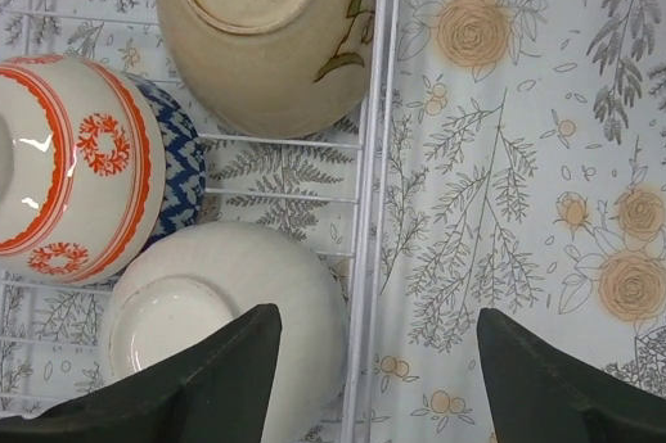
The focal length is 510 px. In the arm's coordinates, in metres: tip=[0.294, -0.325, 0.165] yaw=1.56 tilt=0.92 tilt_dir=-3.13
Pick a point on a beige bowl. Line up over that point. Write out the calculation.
Beige bowl: pixel (268, 25)
Spot straight below the gripper: (387, 299)
Gap right in the image ≈ -0.049 m
Gap up in the image ≈ 0.118 m
Image right, in the arm's axes = (cos(yaw), sin(yaw)) = (cos(1.56), sin(1.56)) = (0.011, 1.000)
Image up, in the arm's axes = (-sin(yaw), cos(yaw)) = (-1.000, 0.011)
Move = gap right × image right + gap up × image up = -0.049 × (0.011, 1.000) + 0.118 × (-1.000, 0.011) = (-0.119, -0.048) m
New position = tip + move = (0.294, -0.325) + (-0.119, -0.048) = (0.175, -0.373) m
Distance to move = √((-0.119)² + (-0.048)²) = 0.128 m
Lined up already (within 0.02 m)? 0.128 ≥ 0.02, so no
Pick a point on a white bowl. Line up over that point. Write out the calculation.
White bowl: pixel (207, 272)
Spot straight below the gripper: (387, 299)
Gap right in the image ≈ -0.071 m
Gap up in the image ≈ 0.014 m
Image right, in the arm's axes = (cos(yaw), sin(yaw)) = (cos(1.56), sin(1.56)) = (0.011, 1.000)
Image up, in the arm's axes = (-sin(yaw), cos(yaw)) = (-1.000, 0.011)
Move = gap right × image right + gap up × image up = -0.071 × (0.011, 1.000) + 0.014 × (-1.000, 0.011) = (-0.015, -0.071) m
New position = tip + move = (0.294, -0.325) + (-0.015, -0.071) = (0.279, -0.396) m
Distance to move = √((-0.015)² + (-0.071)²) = 0.073 m
Lined up already (within 0.02 m)? 0.073 ≥ 0.02, so no
